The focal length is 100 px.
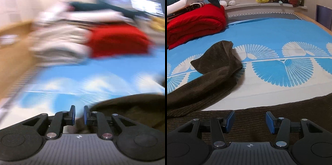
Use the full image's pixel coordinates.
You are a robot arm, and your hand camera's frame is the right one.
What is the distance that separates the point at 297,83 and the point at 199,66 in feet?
1.310

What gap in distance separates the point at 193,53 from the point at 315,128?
0.687 meters

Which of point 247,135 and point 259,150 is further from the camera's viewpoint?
point 247,135

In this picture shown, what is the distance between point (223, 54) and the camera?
0.407m

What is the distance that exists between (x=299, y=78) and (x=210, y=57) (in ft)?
1.195

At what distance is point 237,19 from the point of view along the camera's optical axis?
2.957 feet

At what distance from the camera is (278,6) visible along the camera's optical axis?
95.1 centimetres

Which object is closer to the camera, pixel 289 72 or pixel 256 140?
pixel 256 140

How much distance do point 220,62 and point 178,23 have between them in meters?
0.579

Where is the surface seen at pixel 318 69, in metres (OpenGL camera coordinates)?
(0.277, 0.056, -0.361)

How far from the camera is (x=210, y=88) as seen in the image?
31.8 centimetres

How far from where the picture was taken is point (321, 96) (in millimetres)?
277

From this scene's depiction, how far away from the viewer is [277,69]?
384mm

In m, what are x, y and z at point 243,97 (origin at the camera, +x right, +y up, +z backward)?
(-0.017, -0.045, -0.321)

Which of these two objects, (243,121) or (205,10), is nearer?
(243,121)

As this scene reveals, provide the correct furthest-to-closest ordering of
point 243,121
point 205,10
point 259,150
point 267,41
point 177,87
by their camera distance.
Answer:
1. point 205,10
2. point 267,41
3. point 177,87
4. point 243,121
5. point 259,150

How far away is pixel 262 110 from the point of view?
261 millimetres

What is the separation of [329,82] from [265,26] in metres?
0.589

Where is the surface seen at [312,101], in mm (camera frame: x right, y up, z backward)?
(184, -52, -268)

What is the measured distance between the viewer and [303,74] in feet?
1.159

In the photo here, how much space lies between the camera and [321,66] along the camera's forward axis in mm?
370

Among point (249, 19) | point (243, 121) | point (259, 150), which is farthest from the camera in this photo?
point (249, 19)

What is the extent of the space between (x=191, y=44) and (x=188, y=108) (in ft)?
1.923
